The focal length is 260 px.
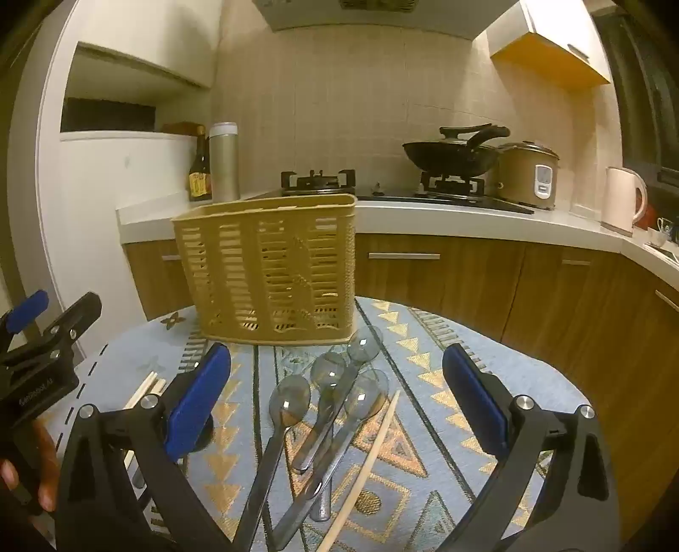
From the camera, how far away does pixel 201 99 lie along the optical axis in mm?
834

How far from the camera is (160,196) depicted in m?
0.658

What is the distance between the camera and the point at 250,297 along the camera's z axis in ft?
0.821

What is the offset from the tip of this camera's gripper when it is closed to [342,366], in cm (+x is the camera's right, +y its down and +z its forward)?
(0.2, 5.0, 11.3)

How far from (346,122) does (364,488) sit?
1.072 m

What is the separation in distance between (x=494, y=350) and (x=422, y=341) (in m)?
0.087

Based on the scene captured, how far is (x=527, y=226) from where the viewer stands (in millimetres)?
447

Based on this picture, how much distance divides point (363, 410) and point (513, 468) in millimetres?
171

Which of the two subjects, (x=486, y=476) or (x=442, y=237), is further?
(x=442, y=237)

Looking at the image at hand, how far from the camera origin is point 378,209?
0.457 meters

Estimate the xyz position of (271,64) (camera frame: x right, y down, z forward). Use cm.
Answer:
(-27.9, -88.4, 79.6)

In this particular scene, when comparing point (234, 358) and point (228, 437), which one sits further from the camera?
point (234, 358)

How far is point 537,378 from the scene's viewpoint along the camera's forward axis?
0.199 m

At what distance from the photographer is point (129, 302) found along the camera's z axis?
1.765 feet

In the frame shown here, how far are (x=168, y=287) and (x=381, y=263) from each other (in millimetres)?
517

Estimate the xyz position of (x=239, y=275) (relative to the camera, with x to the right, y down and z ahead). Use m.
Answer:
(-0.096, -0.001, 0.240)

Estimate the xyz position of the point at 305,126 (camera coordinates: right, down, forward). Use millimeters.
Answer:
(-131, -597, 912)

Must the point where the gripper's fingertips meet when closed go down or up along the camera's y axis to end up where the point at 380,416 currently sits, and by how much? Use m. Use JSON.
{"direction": "down", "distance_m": 0.077}

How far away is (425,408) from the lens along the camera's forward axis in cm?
19.1

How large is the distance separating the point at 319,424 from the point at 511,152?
1.020 meters

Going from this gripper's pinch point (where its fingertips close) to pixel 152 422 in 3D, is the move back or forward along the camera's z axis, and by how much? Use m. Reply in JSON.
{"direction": "back", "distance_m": 0.080}

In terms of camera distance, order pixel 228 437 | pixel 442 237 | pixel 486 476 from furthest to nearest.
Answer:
pixel 442 237 > pixel 228 437 > pixel 486 476

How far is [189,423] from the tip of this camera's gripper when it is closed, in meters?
0.083

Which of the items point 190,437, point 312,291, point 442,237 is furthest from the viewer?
point 442,237

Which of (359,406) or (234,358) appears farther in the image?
(234,358)

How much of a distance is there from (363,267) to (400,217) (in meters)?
0.124

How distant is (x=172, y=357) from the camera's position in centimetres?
24.6
